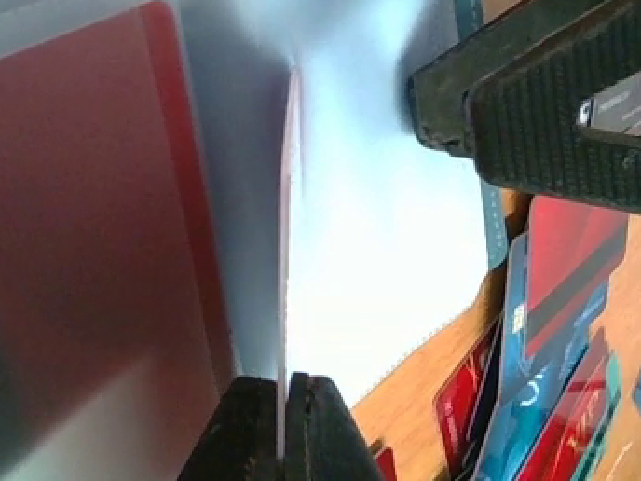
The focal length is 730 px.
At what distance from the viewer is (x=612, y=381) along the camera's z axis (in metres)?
0.330

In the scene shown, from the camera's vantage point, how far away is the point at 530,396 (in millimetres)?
245

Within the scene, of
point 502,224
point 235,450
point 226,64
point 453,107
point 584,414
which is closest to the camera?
point 235,450

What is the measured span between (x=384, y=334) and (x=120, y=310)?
0.069 metres

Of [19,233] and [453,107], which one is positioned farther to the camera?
[453,107]

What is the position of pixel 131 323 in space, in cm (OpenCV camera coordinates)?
(-2.9, 1.2, 11.2)

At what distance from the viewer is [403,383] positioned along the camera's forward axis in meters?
0.195

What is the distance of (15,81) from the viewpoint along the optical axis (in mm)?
86

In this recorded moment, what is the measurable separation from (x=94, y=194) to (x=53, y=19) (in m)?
0.025

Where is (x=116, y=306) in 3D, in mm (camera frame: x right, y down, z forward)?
(-30, 10, 109)

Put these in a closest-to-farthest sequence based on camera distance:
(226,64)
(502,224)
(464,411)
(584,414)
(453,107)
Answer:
(226,64) < (453,107) < (502,224) < (464,411) < (584,414)

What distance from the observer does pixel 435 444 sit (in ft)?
0.718

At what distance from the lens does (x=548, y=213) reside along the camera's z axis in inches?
8.63

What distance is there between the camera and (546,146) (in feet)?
0.363

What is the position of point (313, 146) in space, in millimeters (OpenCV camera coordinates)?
(-1, -17, 129)

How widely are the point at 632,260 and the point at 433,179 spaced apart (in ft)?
0.628

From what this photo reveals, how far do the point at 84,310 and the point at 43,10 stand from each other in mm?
43

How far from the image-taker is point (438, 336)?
0.202 m

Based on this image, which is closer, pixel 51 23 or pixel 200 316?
pixel 51 23

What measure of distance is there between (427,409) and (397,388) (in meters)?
0.021

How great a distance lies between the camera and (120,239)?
0.346ft

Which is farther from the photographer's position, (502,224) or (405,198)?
(502,224)

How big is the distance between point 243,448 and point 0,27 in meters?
0.056
